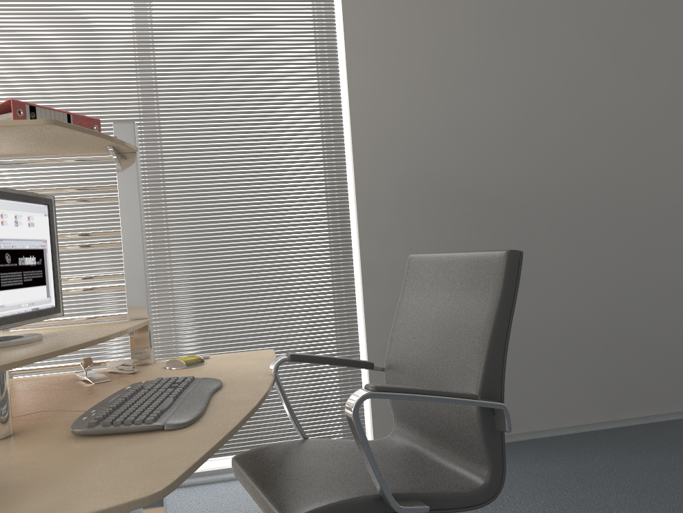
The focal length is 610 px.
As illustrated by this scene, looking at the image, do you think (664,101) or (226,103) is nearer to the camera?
(226,103)

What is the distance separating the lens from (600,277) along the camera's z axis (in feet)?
11.0

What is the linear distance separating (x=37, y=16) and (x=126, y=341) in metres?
1.60

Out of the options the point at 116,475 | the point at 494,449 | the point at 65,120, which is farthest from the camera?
the point at 65,120

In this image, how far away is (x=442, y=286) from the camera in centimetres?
170

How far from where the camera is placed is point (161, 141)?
3004mm

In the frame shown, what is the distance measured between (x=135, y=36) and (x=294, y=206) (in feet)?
3.72

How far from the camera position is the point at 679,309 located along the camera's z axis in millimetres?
3428

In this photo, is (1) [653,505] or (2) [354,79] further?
(2) [354,79]

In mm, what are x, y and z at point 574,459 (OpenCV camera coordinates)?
(1106, 964, 2907)

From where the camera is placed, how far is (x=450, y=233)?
10.5 feet

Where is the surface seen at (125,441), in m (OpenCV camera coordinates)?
(-0.42, 0.36, 1.21)

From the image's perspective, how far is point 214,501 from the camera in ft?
8.94

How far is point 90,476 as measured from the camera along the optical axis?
1.02 meters

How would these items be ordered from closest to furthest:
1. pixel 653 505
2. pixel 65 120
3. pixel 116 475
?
pixel 116 475 < pixel 65 120 < pixel 653 505

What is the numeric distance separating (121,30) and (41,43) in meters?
0.37

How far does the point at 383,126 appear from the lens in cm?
313

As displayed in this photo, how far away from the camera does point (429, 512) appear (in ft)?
4.51

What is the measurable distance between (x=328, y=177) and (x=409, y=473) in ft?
6.22

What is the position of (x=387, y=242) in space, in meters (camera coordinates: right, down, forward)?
(0.24, -0.07, 3.13)

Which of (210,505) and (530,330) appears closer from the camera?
(210,505)

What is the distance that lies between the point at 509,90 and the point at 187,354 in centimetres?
216

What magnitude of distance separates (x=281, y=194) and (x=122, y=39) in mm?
1068
